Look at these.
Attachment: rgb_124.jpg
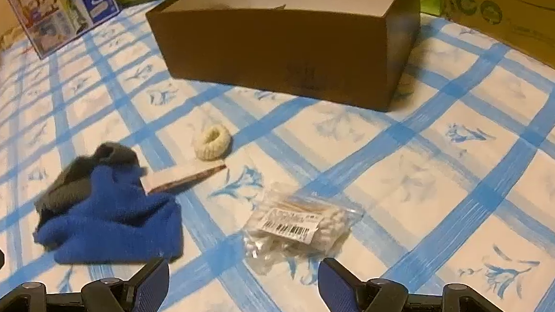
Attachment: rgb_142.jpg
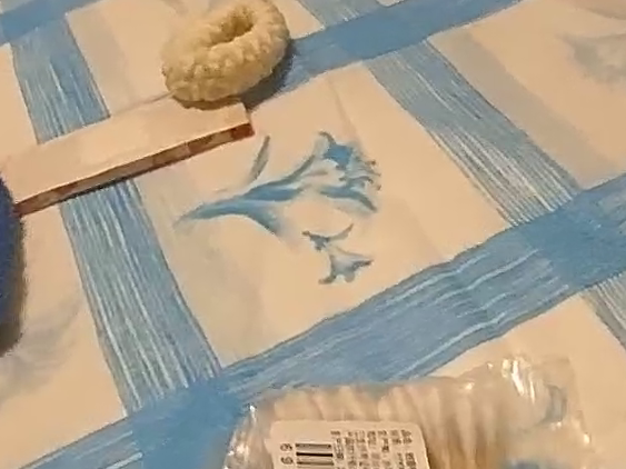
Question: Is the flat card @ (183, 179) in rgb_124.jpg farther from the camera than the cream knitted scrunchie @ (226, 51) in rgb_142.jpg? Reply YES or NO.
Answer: YES

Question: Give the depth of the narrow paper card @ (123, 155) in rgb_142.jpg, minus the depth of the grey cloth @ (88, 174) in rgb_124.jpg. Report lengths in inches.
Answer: -3.9

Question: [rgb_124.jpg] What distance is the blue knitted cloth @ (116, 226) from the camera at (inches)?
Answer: 12.8

